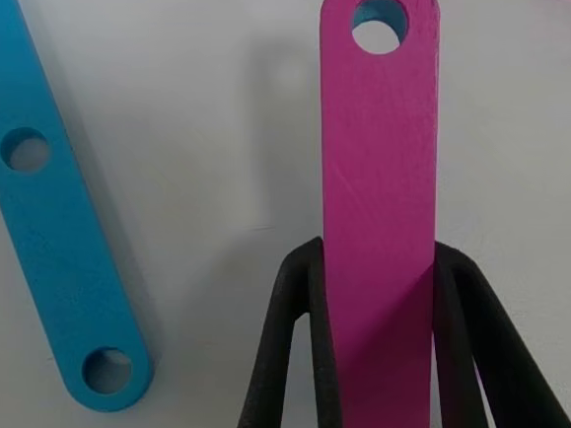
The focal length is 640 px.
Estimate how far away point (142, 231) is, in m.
0.148
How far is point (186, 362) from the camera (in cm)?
14.5
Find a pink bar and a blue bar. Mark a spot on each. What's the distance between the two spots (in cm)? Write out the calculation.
Pink bar: at (379, 185), depth ≈ 10.9 cm
Blue bar: at (33, 168), depth ≈ 14.3 cm
Offset across the image ≈ 7.6 cm
Depth offset = 14.3 - 10.9 = 3.4 cm
Total distance = sqrt(offset across the image^2 + depth offset^2) = sqrt(7.6^2 + 3.4^2) = 8.3 cm
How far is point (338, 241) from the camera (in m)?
0.112
